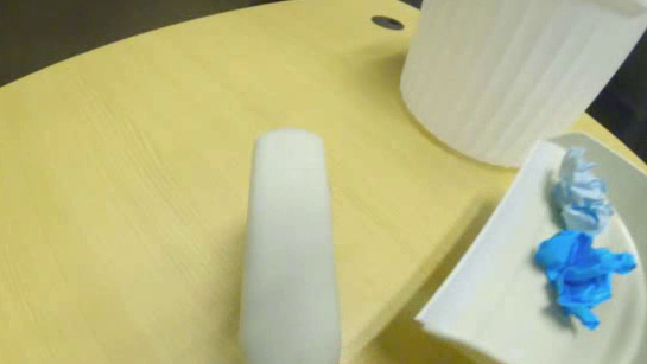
- between the spot at pixel (x=424, y=246) and the broom handle seen at (x=287, y=267) which is further from camera
- the spot at pixel (x=424, y=246)
- Could you estimate how far the spot at pixel (x=259, y=116) is from the camera?
- about 37.3 cm
- Next, the distance between the spot at pixel (x=100, y=114) and the broom handle seen at (x=287, y=267).
- about 31.7 cm
- How far are the spot at pixel (x=424, y=246) and the spot at pixel (x=343, y=217) from each other?
- about 7.3 cm
